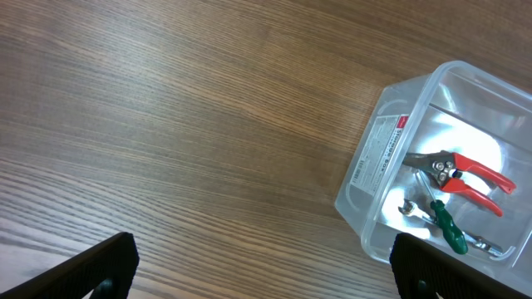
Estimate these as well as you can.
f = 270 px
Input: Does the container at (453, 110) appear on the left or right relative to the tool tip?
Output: Looks like right.
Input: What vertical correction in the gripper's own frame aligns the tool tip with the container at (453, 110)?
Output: Shift 3.1 centimeters down.
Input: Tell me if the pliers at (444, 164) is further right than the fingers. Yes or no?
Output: yes
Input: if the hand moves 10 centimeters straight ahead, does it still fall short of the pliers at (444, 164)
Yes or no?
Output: yes
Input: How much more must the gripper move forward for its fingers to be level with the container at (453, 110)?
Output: 25.3 centimeters from the fingertips.
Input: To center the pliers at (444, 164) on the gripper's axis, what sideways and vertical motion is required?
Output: Go 22.0 centimeters right and 9.0 centimeters down.
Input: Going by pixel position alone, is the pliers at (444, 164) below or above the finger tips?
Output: The pliers at (444, 164) appears above the finger tips in the photo.
